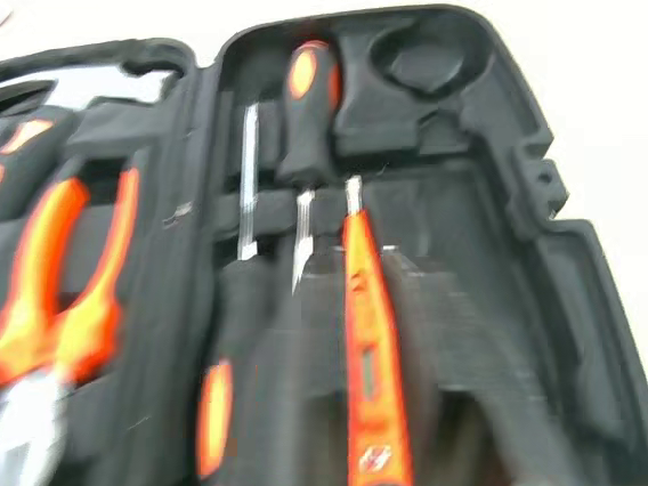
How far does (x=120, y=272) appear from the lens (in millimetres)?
160

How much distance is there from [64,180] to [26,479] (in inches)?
4.55

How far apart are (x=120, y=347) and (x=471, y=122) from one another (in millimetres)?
155

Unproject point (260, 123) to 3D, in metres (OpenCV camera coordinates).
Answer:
(-0.028, -0.053, 0.201)

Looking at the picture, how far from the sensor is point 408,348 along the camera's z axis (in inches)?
2.69

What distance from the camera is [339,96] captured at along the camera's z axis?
0.674 feet

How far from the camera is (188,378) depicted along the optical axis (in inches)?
5.64

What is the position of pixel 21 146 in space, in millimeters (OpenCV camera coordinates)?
(-136, -43, 202)

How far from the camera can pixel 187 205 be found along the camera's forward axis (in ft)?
0.57

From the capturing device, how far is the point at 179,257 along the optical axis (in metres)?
0.16

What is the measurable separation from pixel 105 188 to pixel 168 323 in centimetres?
8.1

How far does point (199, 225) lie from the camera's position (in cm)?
17.2

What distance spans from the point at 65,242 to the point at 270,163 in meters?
0.09

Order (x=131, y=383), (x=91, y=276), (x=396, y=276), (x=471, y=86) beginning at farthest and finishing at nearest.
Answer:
(x=471, y=86) → (x=91, y=276) → (x=131, y=383) → (x=396, y=276)

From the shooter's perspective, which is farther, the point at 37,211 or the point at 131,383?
the point at 37,211

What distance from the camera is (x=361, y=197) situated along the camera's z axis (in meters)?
0.16

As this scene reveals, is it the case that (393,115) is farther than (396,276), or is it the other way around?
(393,115)

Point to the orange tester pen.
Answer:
(370,340)
